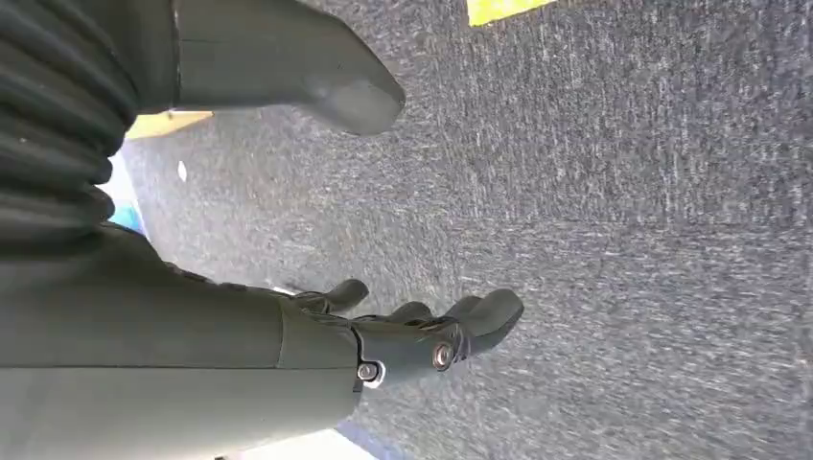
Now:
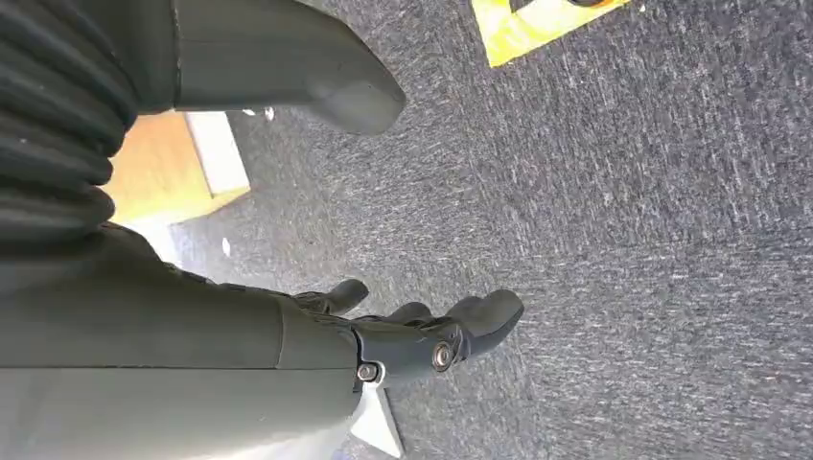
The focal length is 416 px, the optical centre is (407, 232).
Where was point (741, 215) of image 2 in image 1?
[672, 205]
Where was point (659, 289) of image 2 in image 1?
[591, 263]
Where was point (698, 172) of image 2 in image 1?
[643, 161]
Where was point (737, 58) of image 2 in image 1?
[696, 58]
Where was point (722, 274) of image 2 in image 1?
[646, 256]
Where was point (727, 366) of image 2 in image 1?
[635, 336]
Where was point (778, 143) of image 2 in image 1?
[714, 144]
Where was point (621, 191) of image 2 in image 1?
[574, 168]
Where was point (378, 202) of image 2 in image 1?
[343, 146]
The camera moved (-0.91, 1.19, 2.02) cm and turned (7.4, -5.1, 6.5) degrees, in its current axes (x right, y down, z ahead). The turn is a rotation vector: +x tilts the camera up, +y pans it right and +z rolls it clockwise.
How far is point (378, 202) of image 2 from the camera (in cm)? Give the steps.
In image 1: (343, 146)
Lens distortion: small
Without the rotation = (343, 146) rotated by (-7.4, 5.1, -6.5) degrees = (375, 207)
Disparity in y = 207 - 202 = 5 px, too small to triangulate
Depth ~ 107.1 cm
